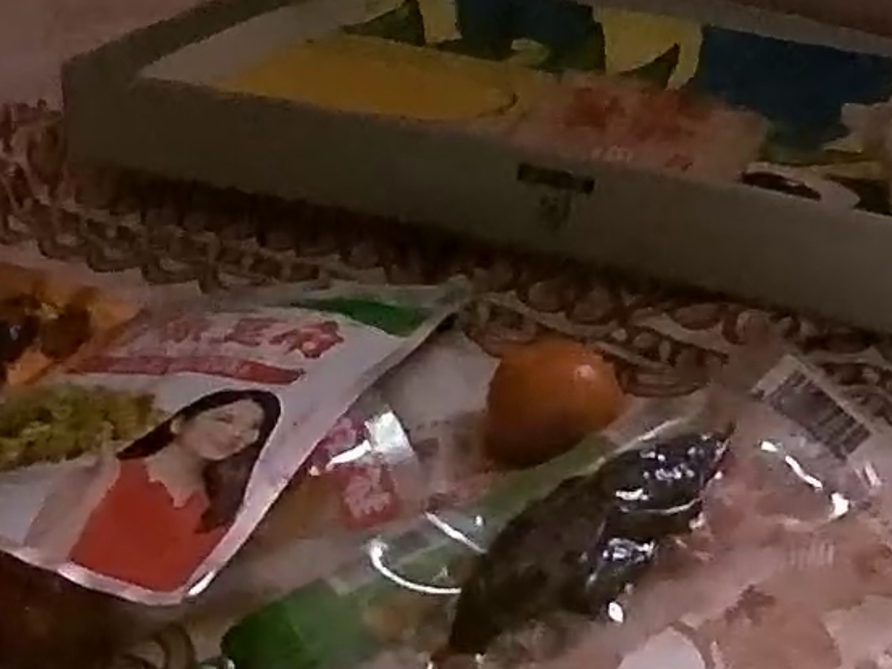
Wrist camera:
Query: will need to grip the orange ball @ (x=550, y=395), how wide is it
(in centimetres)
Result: 3.5 cm
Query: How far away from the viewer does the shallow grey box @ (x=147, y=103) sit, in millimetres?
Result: 377 mm
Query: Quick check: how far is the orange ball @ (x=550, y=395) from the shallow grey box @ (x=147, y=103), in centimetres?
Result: 18.4 cm
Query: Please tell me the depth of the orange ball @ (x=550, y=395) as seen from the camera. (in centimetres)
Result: 29.0 cm
